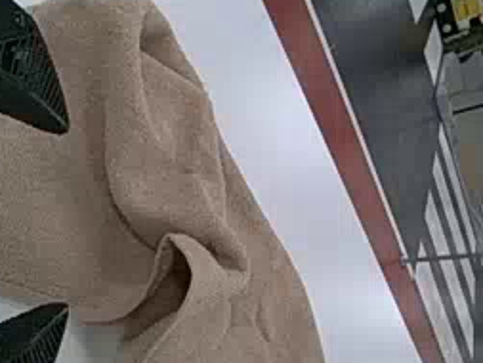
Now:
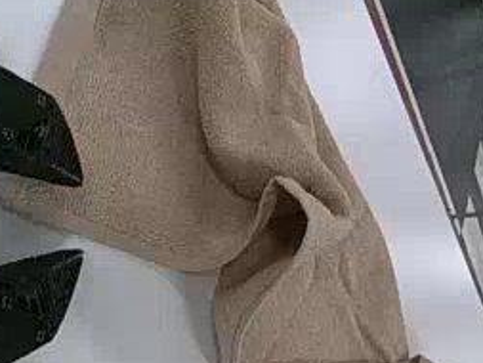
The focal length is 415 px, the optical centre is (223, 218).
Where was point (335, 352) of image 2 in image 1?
out of view
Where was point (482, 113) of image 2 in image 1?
[430, 163]
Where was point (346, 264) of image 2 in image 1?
[264, 312]
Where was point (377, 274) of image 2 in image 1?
[296, 321]
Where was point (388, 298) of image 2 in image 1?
[308, 346]
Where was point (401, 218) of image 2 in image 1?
[330, 266]
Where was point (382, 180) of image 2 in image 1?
[310, 229]
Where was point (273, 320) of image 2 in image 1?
out of view
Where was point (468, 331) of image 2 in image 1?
out of view
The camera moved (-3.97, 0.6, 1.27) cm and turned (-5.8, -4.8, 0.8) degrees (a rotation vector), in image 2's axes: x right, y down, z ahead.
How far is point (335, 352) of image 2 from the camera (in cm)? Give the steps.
In image 1: out of view, so can't triangulate
Depth ≈ 35.6 cm
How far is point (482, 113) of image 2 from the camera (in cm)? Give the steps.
In image 1: (430, 163)
Lens distortion: small
Without the rotation = (430, 163) rotated by (5.8, 4.8, -0.8) degrees = (479, 112)
Shift in x = 479 − 482 = -3 px, too small to triangulate
Depth ≈ 461.1 cm
